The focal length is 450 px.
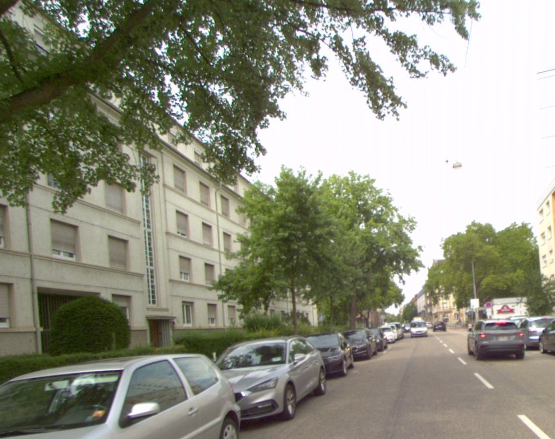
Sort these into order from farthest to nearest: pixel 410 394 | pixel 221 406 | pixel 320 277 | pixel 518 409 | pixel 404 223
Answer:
pixel 404 223, pixel 320 277, pixel 410 394, pixel 518 409, pixel 221 406

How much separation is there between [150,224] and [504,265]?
5889cm

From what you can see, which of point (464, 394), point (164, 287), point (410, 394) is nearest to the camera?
point (464, 394)

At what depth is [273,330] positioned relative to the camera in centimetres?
2858

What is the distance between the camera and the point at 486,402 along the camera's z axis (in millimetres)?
7627

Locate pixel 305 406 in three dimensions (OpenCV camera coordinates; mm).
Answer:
(532, 3965, 9529)

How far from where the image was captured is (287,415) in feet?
24.8

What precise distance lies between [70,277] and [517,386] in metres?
20.5

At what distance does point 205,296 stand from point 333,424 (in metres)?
28.9

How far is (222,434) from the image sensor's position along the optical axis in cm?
548

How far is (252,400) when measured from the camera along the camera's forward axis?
7190mm

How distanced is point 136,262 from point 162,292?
3113 millimetres

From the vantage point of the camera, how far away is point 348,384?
40.6ft

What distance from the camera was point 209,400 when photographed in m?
5.49

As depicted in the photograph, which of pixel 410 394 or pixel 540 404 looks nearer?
pixel 540 404

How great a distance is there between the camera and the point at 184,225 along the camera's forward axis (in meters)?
34.7

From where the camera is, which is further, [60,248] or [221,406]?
[60,248]

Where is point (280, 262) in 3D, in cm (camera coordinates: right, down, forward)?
(30, 216, 2454)

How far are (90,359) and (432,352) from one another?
48.4ft

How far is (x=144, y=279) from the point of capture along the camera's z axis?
2926cm

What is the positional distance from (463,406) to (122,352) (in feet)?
38.1

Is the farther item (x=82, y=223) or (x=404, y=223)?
(x=404, y=223)

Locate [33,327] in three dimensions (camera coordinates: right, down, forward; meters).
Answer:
(-9.28, 4.56, 21.43)
